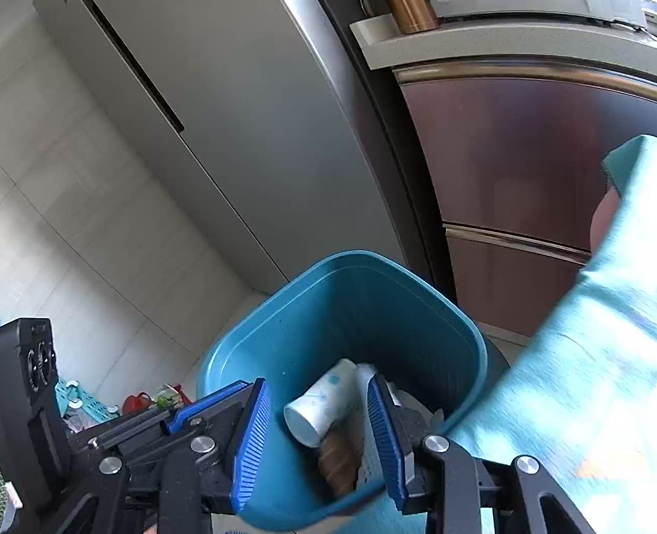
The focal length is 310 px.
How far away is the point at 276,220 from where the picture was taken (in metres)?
0.813

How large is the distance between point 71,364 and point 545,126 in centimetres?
154.6

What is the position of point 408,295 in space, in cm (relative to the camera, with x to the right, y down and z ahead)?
(6.9, 2.4, 26.4)

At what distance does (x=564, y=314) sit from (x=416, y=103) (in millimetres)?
444

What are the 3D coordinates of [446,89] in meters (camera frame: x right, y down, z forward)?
(0.180, -0.277, 0.401)

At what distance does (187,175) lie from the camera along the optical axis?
2.913 feet

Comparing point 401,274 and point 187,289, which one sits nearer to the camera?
point 401,274

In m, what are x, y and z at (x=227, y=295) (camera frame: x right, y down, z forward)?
(-0.467, 0.123, 1.388)

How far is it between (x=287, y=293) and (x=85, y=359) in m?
1.173

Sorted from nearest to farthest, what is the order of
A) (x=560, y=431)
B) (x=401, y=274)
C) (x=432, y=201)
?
(x=560, y=431)
(x=401, y=274)
(x=432, y=201)

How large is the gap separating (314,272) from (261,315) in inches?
2.56

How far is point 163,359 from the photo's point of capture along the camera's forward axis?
3.891ft

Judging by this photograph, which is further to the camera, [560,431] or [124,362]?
[124,362]

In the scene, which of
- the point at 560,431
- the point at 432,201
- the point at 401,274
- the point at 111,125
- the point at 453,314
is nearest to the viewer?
the point at 560,431

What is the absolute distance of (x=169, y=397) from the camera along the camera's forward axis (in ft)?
3.725

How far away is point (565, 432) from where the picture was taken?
86 mm

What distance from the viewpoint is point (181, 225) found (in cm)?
117.4

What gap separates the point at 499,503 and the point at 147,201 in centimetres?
128.3

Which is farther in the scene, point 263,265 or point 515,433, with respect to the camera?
point 263,265

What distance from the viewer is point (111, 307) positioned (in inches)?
39.54

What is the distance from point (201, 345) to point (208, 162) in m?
0.884

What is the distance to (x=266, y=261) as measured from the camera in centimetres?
106.6

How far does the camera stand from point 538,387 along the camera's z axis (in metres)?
0.105
